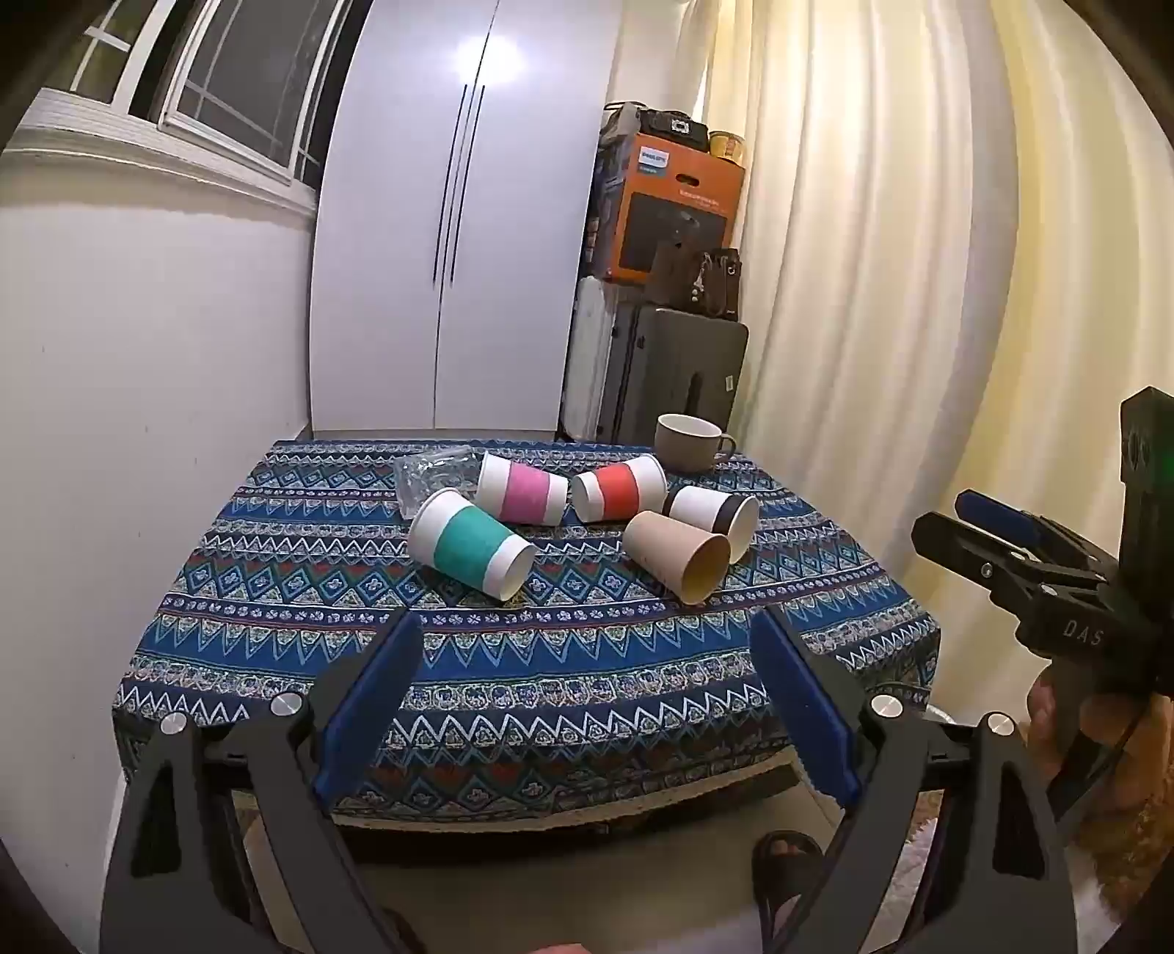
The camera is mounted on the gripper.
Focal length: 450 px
Query: If I poke the right side of the plain brown cup at (x=677, y=555), as seen in the image, does it move closer to the teal-banded cup at (x=470, y=547)?
1: yes
2: no
Result: 1
Query: If crop_x is updated from the teal-banded cup at (x=470, y=547)'s center x to the grey mug's center x, does the crop move toward the right or left?
1: right
2: left
Result: 1
Query: If the plain brown cup at (x=677, y=555) were moved to exactly where the grey mug is, would it look bigger in the photo?
1: yes
2: no
Result: 2
